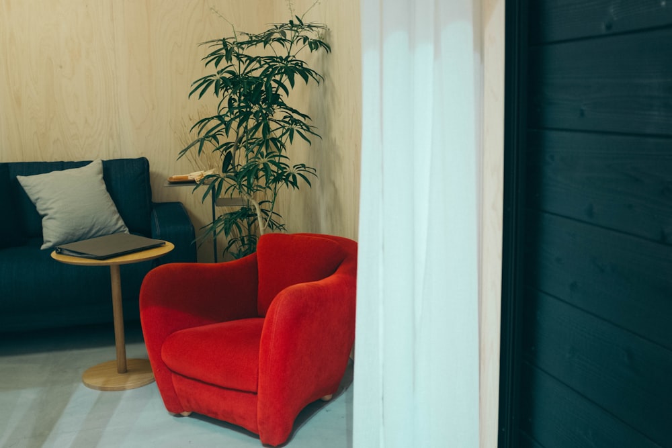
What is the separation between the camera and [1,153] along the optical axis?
3.88 m

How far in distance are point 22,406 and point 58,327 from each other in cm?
90

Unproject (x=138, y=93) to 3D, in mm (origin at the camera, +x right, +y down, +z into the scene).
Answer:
(-1278, -842, 4078)

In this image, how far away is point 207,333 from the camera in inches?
96.1

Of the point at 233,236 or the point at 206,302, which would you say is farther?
the point at 233,236

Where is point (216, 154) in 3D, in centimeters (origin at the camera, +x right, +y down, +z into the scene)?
(-79, -46, 419)

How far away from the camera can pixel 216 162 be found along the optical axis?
13.7ft

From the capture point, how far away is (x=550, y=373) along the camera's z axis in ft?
4.81

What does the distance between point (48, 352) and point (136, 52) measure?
195 cm

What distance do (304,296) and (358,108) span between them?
1.02m

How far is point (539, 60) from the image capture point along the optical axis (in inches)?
56.3

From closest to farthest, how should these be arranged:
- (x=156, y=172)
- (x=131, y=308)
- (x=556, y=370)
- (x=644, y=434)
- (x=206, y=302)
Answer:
1. (x=644, y=434)
2. (x=556, y=370)
3. (x=206, y=302)
4. (x=131, y=308)
5. (x=156, y=172)

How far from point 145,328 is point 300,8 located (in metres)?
2.12

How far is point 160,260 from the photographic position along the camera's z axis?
3.50 m

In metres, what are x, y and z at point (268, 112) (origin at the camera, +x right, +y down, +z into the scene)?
(-0.34, -0.56, 3.16)

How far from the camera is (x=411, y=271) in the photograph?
4.85ft

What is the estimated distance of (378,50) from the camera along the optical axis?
1.44 m

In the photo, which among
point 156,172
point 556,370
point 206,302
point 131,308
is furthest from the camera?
point 156,172

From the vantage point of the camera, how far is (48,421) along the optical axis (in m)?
2.49

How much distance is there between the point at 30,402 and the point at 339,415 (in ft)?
4.27

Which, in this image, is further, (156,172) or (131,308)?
(156,172)

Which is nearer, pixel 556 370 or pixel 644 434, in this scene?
pixel 644 434

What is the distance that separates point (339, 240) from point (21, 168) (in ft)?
6.86
